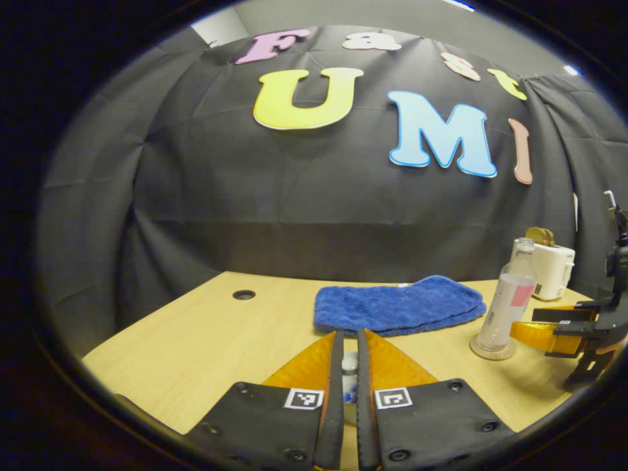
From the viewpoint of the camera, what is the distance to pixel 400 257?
56.4 cm

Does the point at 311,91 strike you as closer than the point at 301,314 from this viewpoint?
No

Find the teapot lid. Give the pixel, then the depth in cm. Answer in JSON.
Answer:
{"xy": [350, 364], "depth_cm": 8.9}

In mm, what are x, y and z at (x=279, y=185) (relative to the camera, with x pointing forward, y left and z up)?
(566, 101, 158)

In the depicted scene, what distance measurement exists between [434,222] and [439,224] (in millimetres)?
22

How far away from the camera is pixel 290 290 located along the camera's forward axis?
532 millimetres

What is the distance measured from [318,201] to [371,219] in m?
0.154

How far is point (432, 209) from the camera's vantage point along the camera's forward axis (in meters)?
0.533

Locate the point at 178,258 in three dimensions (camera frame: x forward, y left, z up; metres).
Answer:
(0.601, 0.464, -0.082)

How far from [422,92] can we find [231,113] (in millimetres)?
637

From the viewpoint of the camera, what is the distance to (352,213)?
1.842 feet

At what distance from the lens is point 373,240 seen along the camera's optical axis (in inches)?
22.25

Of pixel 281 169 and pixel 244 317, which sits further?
pixel 281 169

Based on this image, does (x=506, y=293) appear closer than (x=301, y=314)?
Yes

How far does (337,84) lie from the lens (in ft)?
1.681

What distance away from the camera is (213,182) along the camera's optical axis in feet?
1.835

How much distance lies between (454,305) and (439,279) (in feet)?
0.417
